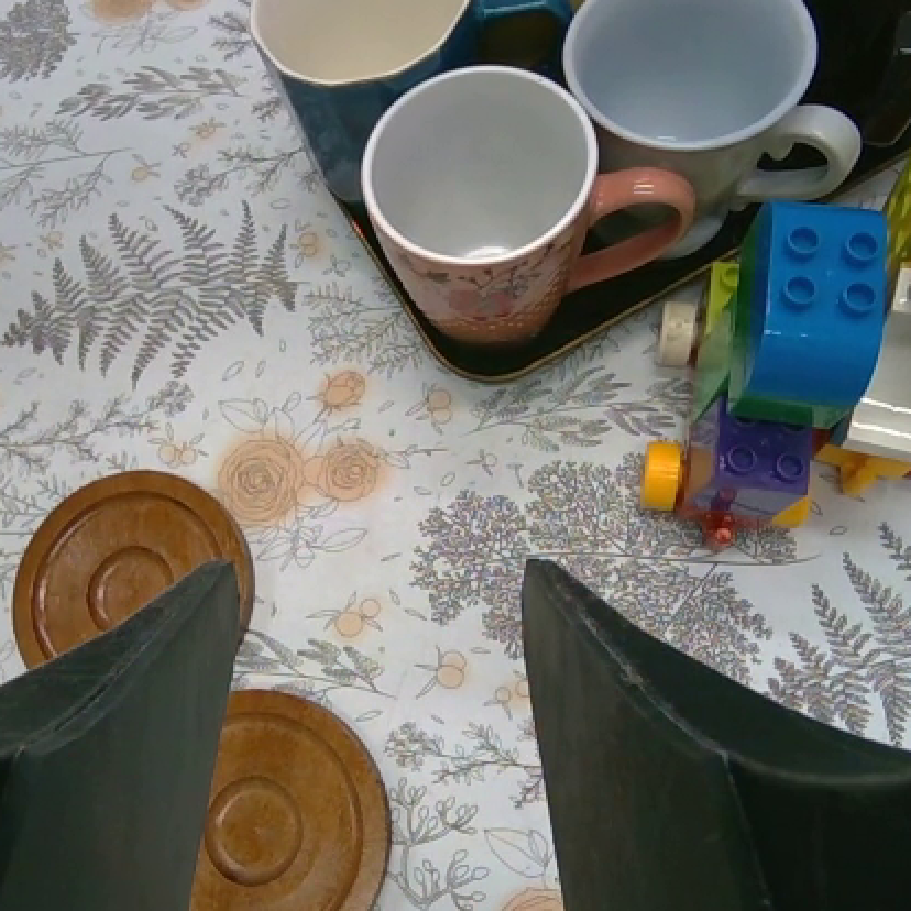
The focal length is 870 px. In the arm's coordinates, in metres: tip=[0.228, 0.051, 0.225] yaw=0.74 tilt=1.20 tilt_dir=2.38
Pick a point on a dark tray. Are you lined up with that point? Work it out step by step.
Dark tray: pixel (566, 326)
Going straight down, the gripper lands at: (479, 680)
Gap right in the image ~ 0.043 m
Gap up in the image ~ 0.142 m
Image right, in the arm's axes = (cos(yaw), sin(yaw)) = (cos(0.74), sin(0.74)) = (0.738, 0.674)
Image up, in the arm's axes = (-sin(yaw), cos(yaw)) = (-0.674, 0.738)
Move = gap right * image right + gap up * image up = 0.043 * (0.738, 0.674) + 0.142 * (-0.674, 0.738) = (-0.064, 0.134) m
Goal = tip + move = (0.228, 0.051) + (-0.064, 0.134) = (0.164, 0.185) m
Length of the move = sqrt((-0.064)**2 + 0.134**2) = 0.148 m
Lined up (within 0.02 m)? 0.148 >= 0.02, so no
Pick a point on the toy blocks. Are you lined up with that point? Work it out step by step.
Toy blocks: pixel (815, 304)
Going straight down, the gripper lands at: (479, 680)
Gap right in the image ~ 0.108 m
Gap up in the image ~ 0.092 m
Image right, in the arm's axes = (cos(yaw), sin(yaw)) = (cos(0.74), sin(0.74)) = (0.738, 0.674)
Image up, in the arm's axes = (-sin(yaw), cos(yaw)) = (-0.674, 0.738)
Move = gap right * image right + gap up * image up = 0.108 * (0.738, 0.674) + 0.092 * (-0.674, 0.738) = (0.018, 0.141) m
Goal = tip + move = (0.228, 0.051) + (0.018, 0.141) = (0.246, 0.192) m
Length of the move = sqrt(0.018**2 + 0.141**2) = 0.142 m
Lined up (within 0.02 m)? 0.142 >= 0.02, so no
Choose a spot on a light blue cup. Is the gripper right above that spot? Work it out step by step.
Light blue cup: pixel (681, 51)
Going straight down, the gripper lands at: (479, 680)
Gap right in the image ~ 0.091 m
Gap up in the image ~ 0.224 m
Image right, in the arm's axes = (cos(yaw), sin(yaw)) = (cos(0.74), sin(0.74)) = (0.738, 0.674)
Image up, in the arm's axes = (-sin(yaw), cos(yaw)) = (-0.674, 0.738)
Move = gap right * image right + gap up * image up = 0.091 * (0.738, 0.674) + 0.224 * (-0.674, 0.738) = (-0.084, 0.227) m
Goal = tip + move = (0.228, 0.051) + (-0.084, 0.227) = (0.144, 0.278) m
Length of the move = sqrt((-0.084)**2 + 0.227**2) = 0.242 m
Lined up (within 0.02 m)? 0.242 >= 0.02, so no
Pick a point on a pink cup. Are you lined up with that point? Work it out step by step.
Pink cup: pixel (478, 172)
Going straight down, the gripper lands at: (479, 680)
Gap right in the image ~ 0.012 m
Gap up in the image ~ 0.182 m
Image right, in the arm's axes = (cos(yaw), sin(yaw)) = (cos(0.74), sin(0.74)) = (0.738, 0.674)
Image up, in the arm's axes = (-sin(yaw), cos(yaw)) = (-0.674, 0.738)
Move = gap right * image right + gap up * image up = 0.012 * (0.738, 0.674) + 0.182 * (-0.674, 0.738) = (-0.114, 0.142) m
Goal = tip + move = (0.228, 0.051) + (-0.114, 0.142) = (0.114, 0.193) m
Length of the move = sqrt((-0.114)**2 + 0.142**2) = 0.182 m
Lined up (within 0.02 m)? 0.182 >= 0.02, so no
